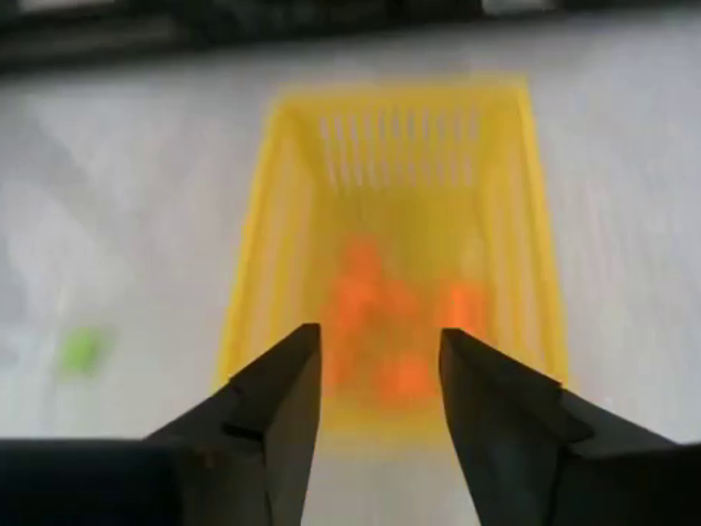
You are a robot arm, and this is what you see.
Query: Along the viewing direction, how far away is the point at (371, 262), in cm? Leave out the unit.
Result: 24.0
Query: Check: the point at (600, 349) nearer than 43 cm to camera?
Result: yes
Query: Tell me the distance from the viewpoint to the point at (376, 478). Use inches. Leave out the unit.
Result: 7.6
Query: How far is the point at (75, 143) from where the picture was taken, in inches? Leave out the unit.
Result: 12.5
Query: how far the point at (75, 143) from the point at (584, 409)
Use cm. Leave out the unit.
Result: 34.8
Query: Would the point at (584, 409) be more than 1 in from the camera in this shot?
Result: yes
